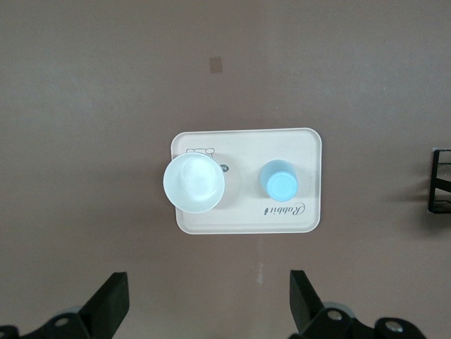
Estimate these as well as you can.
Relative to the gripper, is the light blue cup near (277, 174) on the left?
No.

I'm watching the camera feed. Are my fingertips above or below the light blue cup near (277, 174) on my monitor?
Below.

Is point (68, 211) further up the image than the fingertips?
Yes.

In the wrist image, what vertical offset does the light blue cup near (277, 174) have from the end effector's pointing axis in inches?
1.3 inches up.

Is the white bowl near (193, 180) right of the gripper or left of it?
Left.

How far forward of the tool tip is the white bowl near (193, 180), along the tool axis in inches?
15.8 inches.

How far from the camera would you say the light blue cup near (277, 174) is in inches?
17.8 inches.

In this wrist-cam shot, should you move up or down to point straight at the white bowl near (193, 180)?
Up.

